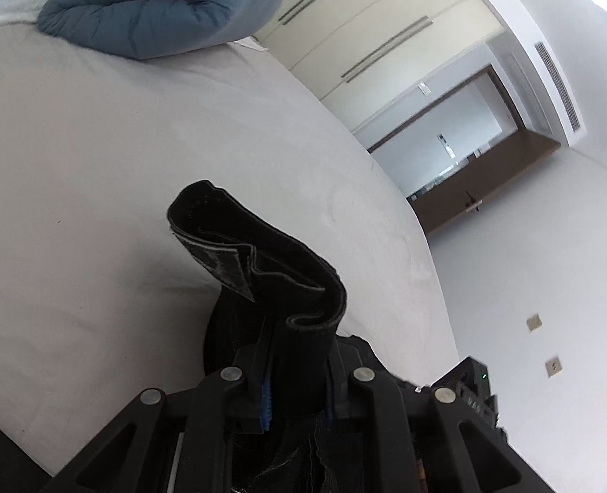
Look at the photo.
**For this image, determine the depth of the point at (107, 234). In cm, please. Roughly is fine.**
20 cm

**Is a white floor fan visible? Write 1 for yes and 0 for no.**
0

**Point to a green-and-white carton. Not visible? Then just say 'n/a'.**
n/a

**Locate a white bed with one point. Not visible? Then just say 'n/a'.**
(76, 159)

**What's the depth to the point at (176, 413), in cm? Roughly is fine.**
6 cm

